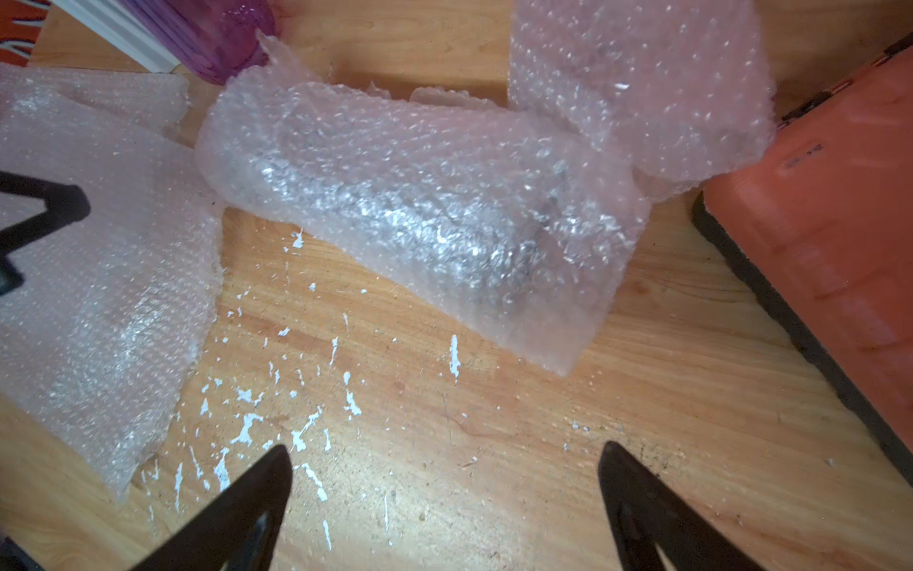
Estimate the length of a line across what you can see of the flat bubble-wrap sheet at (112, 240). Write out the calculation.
Real size ~ 46.9 cm
Edge pixels: (112, 72), (112, 493)
Size in pixels = 493 - 72 = 421 px
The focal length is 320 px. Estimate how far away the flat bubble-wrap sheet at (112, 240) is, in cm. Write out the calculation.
Distance = focal length * real size / size in pixels = 320 * 46.9 / 421 = 35.6 cm
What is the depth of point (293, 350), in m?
0.276
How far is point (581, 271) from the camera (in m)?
0.132
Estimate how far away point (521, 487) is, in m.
0.214
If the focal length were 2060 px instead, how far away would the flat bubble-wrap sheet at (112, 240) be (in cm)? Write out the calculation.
Distance = focal length * real size / size in pixels = 2060 * 46.9 / 421 = 229.5 cm
